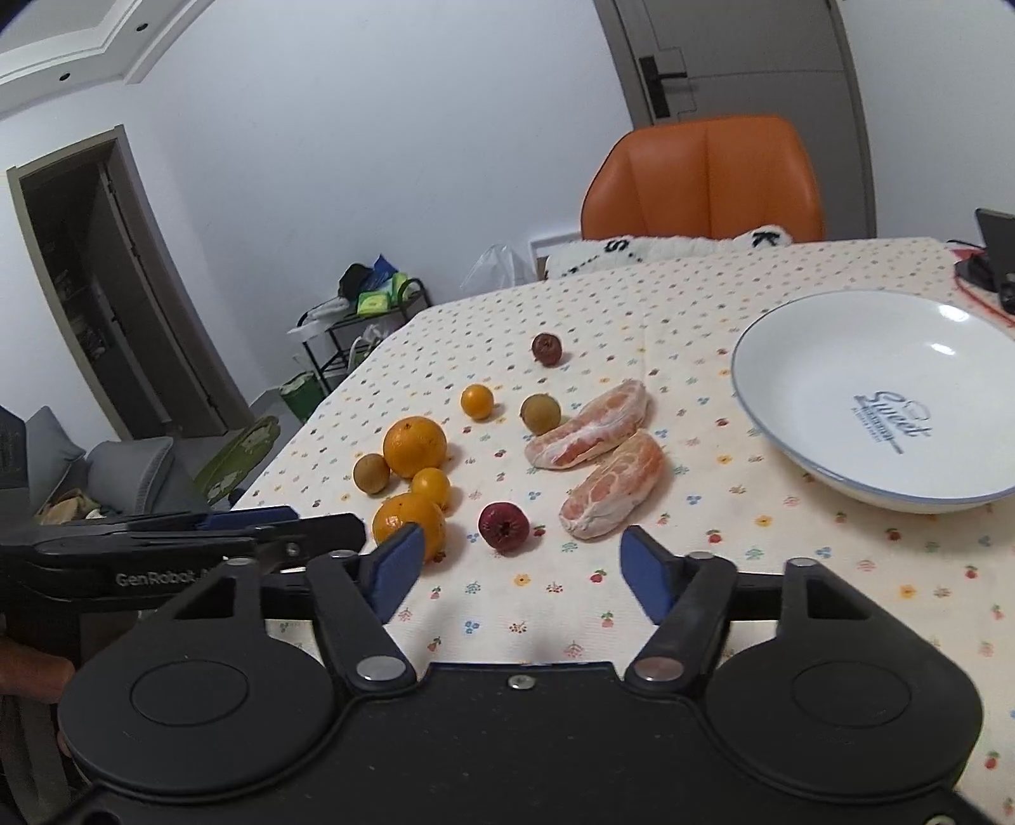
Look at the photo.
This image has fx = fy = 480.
Does a 1 cm opening suffice to grasp the red fruit @ (502, 520) across its width? Return a boolean.
=> false
The red fruit @ (502, 520) to the white plate @ (889, 393), how far (cm)?
=> 23.8
What's the camera's distance to the white plate @ (889, 393) (cm)?
=> 22.0
